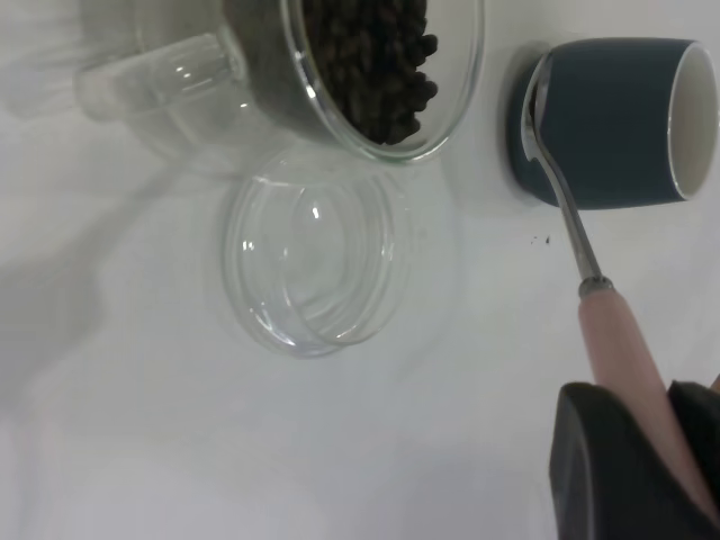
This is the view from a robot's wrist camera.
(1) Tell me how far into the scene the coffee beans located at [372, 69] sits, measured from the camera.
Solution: 20.3 cm.
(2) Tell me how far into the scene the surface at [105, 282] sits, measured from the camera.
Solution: 22.3 cm.
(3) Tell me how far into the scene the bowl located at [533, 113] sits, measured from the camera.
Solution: 36.2 cm.
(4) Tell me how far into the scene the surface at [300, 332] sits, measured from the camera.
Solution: 28.7 cm.
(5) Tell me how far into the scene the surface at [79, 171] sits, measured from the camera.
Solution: 21.3 cm.
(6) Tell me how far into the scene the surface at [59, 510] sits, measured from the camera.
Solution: 22.1 cm.
